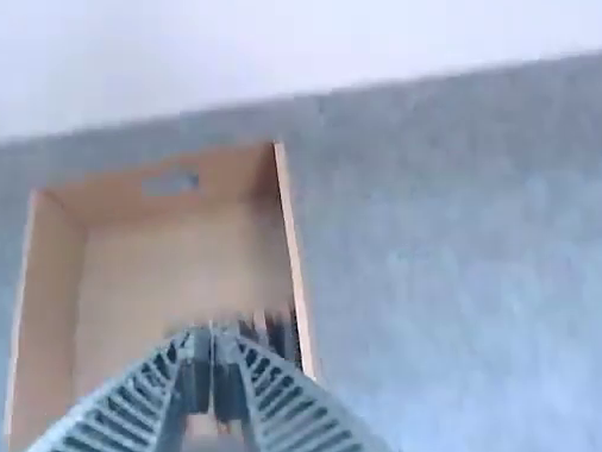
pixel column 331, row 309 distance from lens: 36.8 centimeters
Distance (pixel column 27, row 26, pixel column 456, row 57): 31.6 centimeters
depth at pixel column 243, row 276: 40.3 centimeters
